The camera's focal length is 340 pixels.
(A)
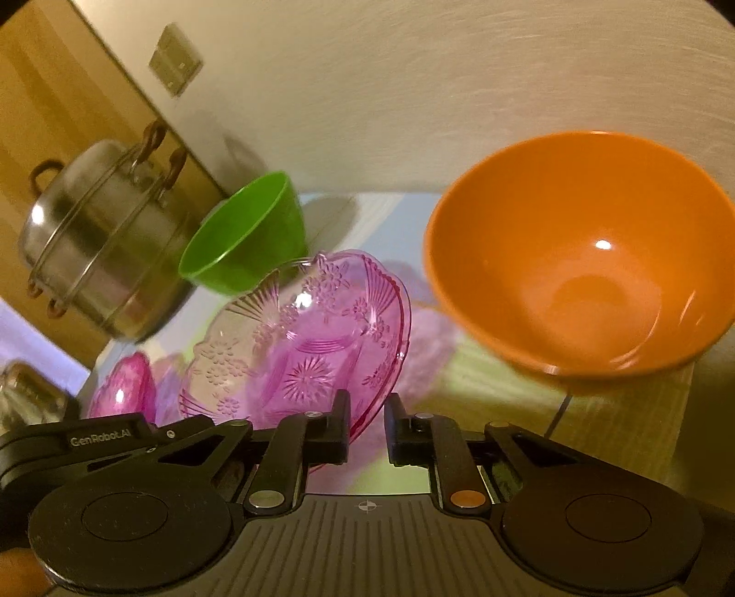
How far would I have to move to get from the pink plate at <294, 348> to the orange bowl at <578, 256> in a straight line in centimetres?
18.3
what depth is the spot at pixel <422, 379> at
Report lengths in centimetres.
19.8
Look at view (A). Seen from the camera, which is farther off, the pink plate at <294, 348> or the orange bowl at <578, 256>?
pink plate
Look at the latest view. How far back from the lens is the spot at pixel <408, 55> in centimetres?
20.0
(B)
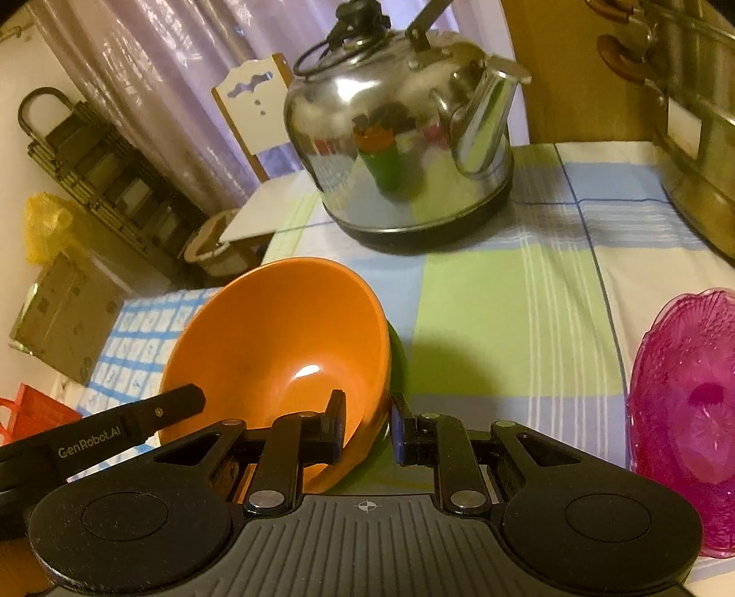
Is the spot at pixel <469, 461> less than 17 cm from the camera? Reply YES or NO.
YES
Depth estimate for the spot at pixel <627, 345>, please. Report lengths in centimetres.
21.4
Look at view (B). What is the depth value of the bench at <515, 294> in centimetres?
28.1
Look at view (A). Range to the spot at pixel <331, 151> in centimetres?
36.6
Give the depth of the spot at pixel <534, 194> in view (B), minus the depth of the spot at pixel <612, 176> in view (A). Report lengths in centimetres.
19.8
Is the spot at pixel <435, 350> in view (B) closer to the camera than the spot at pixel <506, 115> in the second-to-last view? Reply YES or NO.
NO
